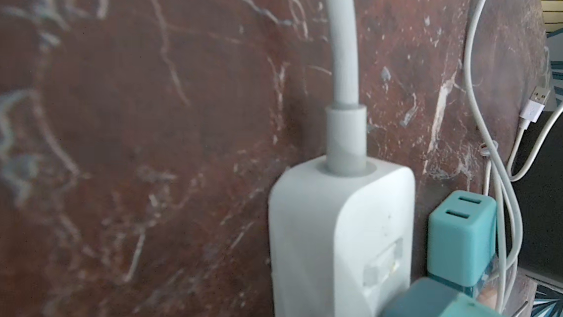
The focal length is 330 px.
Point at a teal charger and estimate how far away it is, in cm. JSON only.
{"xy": [462, 222], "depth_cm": 16.9}
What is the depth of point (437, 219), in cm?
17.5
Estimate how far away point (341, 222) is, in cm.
7.8
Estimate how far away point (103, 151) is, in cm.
6.1
